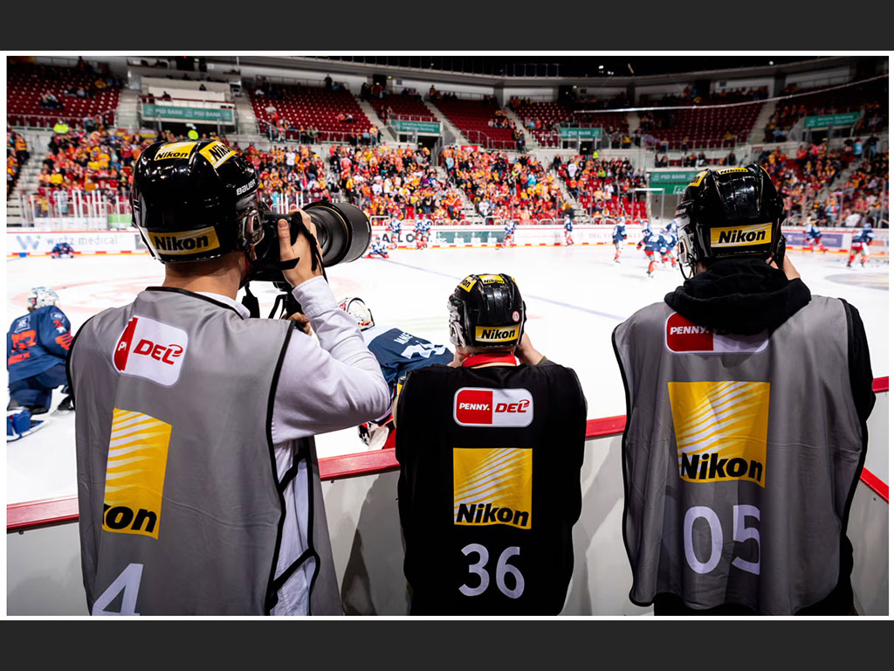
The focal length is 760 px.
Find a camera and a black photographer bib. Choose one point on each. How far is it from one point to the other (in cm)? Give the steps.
Camera: at (330, 237), depth ≈ 184.4 cm
Black photographer bib: at (489, 487), depth ≈ 185.8 cm
Gap across the image ≈ 71.8 cm
Depth gap = 185.8 - 184.4 = 1.4 cm
Total distance = √(gap across the image² + depth gap²) = √(71.8² + 1.4²) = 71.8 cm
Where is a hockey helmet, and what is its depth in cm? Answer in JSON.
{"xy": [195, 200], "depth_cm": 150.0}
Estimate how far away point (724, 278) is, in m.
1.792
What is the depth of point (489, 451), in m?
1.836
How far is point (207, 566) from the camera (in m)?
1.578
